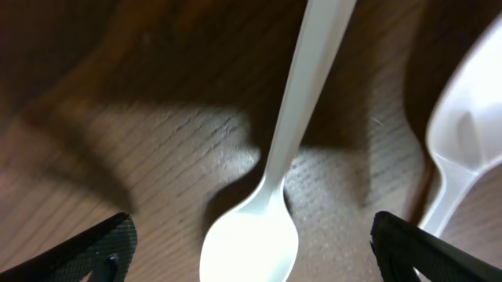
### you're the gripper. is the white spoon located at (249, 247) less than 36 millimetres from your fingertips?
Yes.

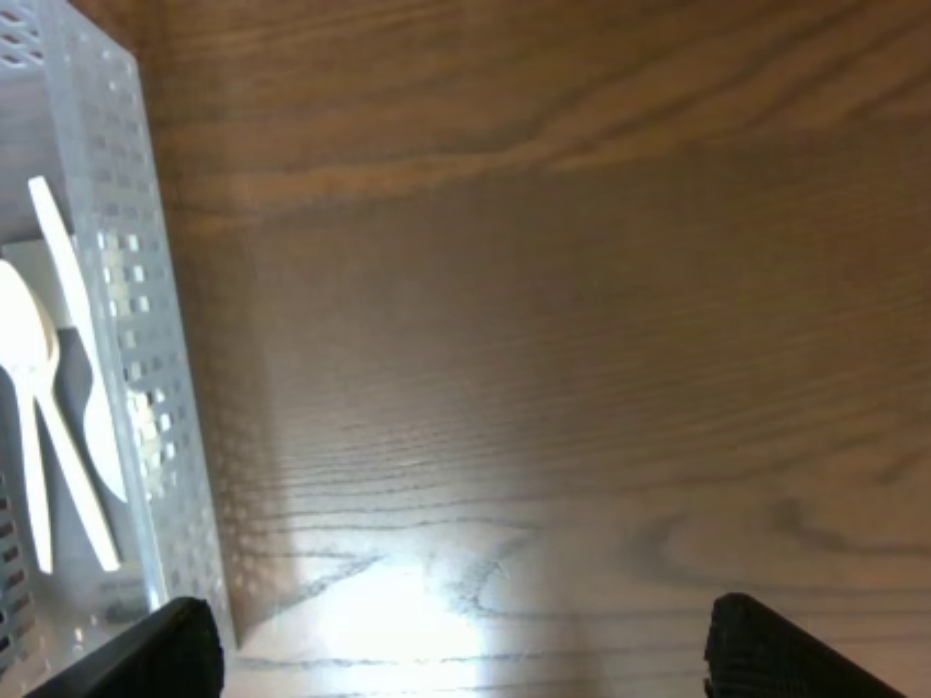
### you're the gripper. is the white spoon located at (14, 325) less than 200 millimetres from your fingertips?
No.

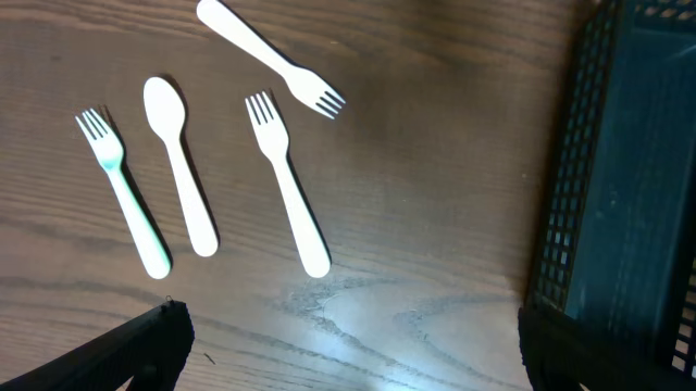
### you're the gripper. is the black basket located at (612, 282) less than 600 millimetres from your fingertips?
Yes.

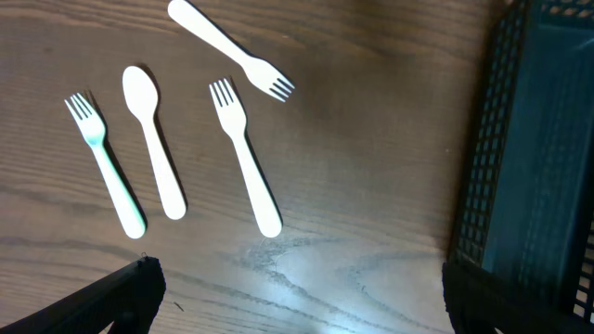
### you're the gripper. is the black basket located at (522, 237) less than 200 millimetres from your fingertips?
No.

